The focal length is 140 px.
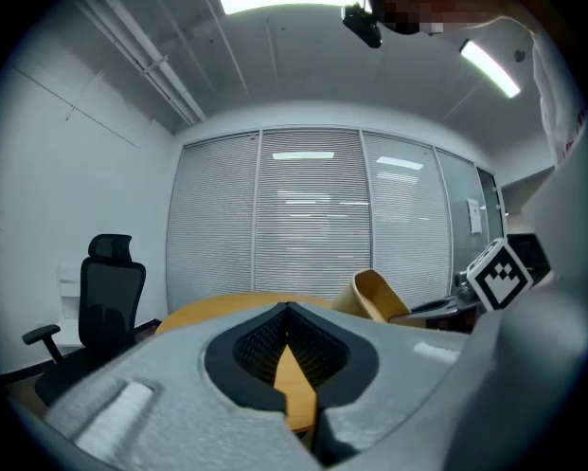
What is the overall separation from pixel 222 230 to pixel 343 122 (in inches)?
69.00

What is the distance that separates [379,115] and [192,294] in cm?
301.2

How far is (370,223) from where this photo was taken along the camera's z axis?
4.040 ft

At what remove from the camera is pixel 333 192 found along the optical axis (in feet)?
4.166

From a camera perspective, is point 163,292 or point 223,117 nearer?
point 163,292

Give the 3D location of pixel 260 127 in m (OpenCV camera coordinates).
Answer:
(-0.364, -1.201, 1.338)

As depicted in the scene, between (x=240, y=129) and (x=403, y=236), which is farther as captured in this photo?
(x=240, y=129)

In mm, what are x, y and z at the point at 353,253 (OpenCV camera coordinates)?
(536, 163, 1227)

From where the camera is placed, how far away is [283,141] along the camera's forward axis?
1331 mm

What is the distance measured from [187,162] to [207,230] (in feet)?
3.130

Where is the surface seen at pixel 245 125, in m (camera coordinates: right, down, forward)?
(-0.558, -1.280, 1.367)

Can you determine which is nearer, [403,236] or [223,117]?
[403,236]

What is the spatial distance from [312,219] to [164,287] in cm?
185.9

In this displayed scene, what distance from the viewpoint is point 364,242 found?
122.9 centimetres

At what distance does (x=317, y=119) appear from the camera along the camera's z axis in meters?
1.328

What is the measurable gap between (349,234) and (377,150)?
0.992 meters

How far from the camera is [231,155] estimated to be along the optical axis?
1356 millimetres

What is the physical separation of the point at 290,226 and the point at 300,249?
230 mm

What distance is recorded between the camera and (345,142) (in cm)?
130.0

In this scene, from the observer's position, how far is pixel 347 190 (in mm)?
1265

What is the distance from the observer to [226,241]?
129.0 cm
